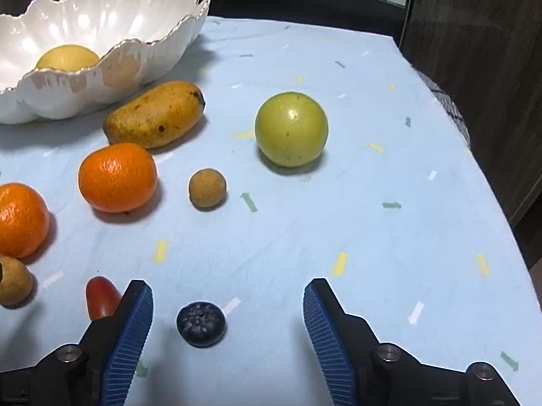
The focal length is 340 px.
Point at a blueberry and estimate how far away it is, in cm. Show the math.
Location: (200, 324)
Endpoints: (181, 336), (223, 312)
Span in the image = √((223 - 181)² + (336 - 312)²) = 48 px
Real span ≈ 2.1 cm
Distance = focal length × real span / span in the image = 340 × 2.1 / 48 = 14.9 cm
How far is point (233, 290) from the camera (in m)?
0.16
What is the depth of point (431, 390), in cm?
6.3
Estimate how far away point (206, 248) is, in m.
0.18
